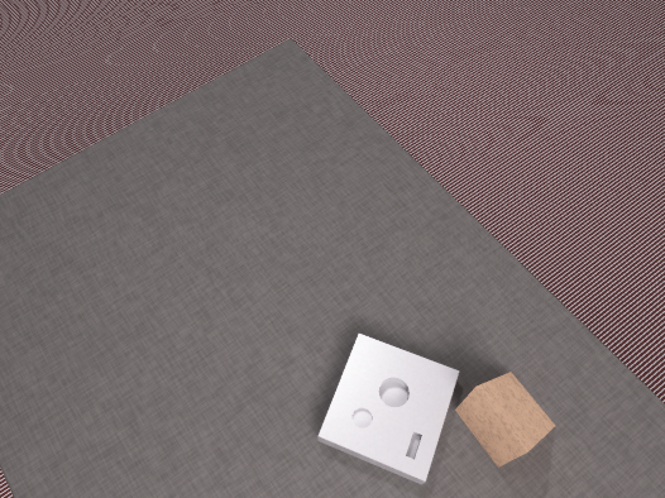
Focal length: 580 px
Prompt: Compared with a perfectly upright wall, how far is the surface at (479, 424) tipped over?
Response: 0°

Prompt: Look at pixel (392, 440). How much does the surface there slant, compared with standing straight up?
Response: 90°

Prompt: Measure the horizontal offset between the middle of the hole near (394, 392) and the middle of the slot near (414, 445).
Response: 2 inches

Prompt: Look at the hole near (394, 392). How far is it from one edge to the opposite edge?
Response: 1 inch

